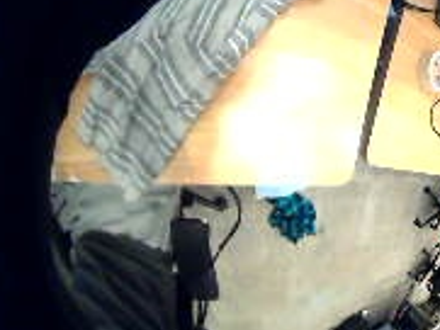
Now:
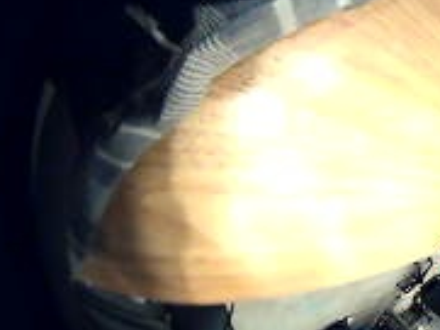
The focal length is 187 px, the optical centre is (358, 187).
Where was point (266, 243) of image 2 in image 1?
[204, 154]
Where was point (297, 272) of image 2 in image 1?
[219, 171]
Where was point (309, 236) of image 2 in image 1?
[220, 152]
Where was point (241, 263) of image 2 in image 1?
[197, 162]
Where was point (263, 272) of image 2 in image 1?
[205, 168]
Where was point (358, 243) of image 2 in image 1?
[245, 159]
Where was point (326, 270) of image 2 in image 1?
[233, 173]
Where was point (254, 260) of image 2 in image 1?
[201, 162]
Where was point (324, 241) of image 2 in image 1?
[227, 155]
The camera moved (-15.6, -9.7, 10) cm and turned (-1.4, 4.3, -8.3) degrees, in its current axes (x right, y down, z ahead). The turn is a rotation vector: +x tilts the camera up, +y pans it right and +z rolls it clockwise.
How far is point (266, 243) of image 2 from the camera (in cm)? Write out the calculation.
Match in image 1: (204, 154)
Lens distortion: too large to triangulate
Depth ≈ 7.2 cm
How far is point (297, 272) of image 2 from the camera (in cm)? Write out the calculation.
Match in image 1: (219, 171)
Lens distortion: too large to triangulate
Depth ≈ 9.0 cm
